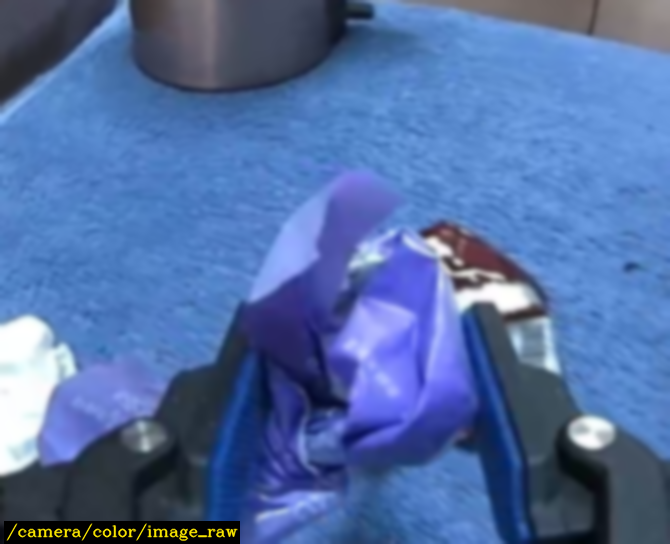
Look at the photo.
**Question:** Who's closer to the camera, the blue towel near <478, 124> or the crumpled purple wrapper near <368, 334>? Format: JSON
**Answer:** {"result": "crumpled purple wrapper"}

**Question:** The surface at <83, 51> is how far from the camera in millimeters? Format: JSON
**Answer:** {"result_mm": 410}

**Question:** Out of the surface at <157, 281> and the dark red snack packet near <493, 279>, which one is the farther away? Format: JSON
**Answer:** {"result": "surface at <157, 281>"}

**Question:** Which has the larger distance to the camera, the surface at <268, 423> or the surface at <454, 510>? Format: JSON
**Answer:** {"result": "surface at <454, 510>"}

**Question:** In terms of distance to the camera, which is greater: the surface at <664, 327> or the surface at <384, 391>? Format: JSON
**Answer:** {"result": "surface at <664, 327>"}

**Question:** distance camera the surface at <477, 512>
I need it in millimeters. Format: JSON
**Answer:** {"result_mm": 200}

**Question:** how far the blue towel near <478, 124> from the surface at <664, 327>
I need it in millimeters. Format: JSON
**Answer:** {"result_mm": 166}

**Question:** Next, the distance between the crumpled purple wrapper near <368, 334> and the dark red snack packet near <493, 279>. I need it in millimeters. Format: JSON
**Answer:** {"result_mm": 128}

